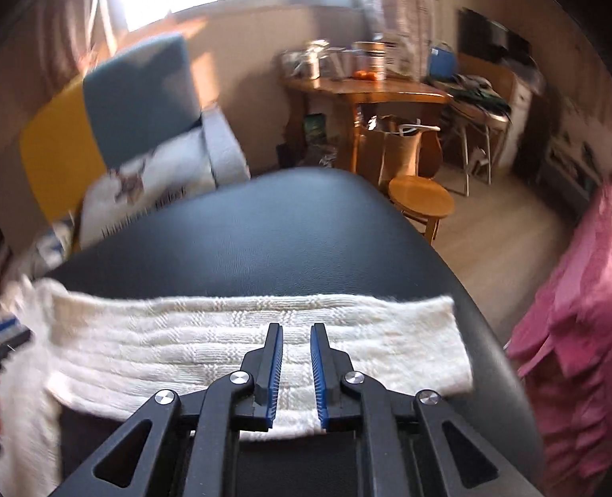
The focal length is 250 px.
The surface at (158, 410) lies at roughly 52 mm from the camera.
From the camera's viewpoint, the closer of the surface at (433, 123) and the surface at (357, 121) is the surface at (357, 121).
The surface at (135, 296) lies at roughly 221 mm from the camera.
